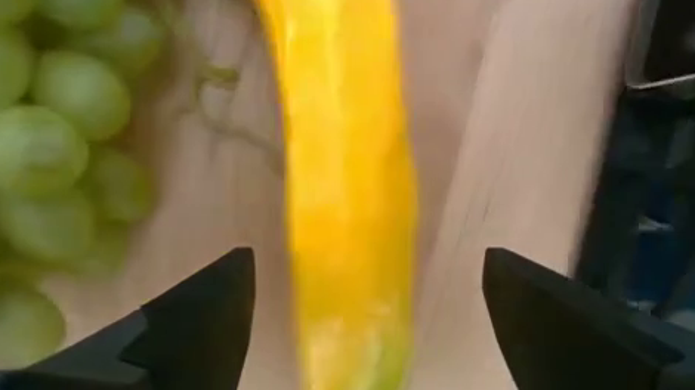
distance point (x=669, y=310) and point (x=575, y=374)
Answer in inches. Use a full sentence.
Measured in 3D, the distance from point (x=669, y=310) to point (x=575, y=374) is 3.3 inches.
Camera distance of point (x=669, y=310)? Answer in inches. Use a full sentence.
The camera is separated from point (x=669, y=310) by 5.4 inches.
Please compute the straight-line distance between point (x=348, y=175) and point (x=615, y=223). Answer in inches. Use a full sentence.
A straight line from point (x=348, y=175) to point (x=615, y=223) would be 3.7 inches long.
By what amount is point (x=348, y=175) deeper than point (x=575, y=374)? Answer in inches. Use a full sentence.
Subtracting the depth of point (x=575, y=374) from that of point (x=348, y=175) gives 1.1 inches.
